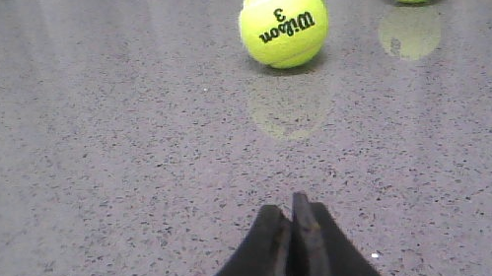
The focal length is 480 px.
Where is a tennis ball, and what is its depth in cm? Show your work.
Location: (283, 19)
Endpoints: (239, 22), (327, 22)
Apparent size = 327 - 239 = 88 px
Real size ~ 6.6 cm
Distance = focal length * real size / apparent size = 480 * 6.6 / 88 = 36.0 cm
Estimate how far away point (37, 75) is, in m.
0.400
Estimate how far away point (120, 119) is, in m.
0.320
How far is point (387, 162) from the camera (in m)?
0.255
